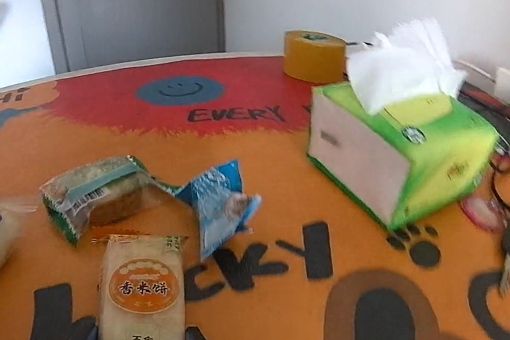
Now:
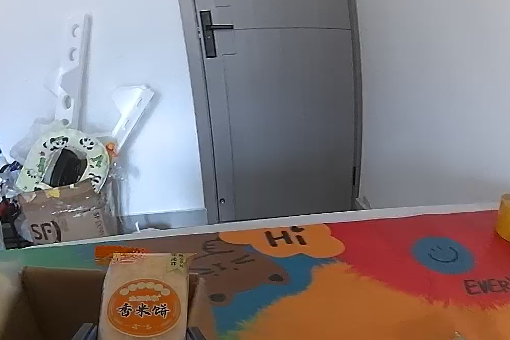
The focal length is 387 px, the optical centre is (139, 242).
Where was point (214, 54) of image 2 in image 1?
out of view
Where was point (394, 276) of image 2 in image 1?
[95, 114]
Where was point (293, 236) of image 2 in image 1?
[14, 96]
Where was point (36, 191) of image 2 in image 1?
out of view
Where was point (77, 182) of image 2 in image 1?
out of view
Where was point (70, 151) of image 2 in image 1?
out of view
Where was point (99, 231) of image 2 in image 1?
out of view
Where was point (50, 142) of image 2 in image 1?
out of view
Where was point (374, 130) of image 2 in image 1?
[234, 20]
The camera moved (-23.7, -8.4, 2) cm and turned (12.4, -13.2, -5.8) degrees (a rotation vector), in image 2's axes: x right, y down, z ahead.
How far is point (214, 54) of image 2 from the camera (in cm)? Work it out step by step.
Same point in image 1: out of view, so can't triangulate
Depth ≈ 163.3 cm
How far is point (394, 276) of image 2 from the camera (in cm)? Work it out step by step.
Same point in image 1: (95, 114)
Lens distortion: too large to triangulate
Depth ≈ 36.7 cm
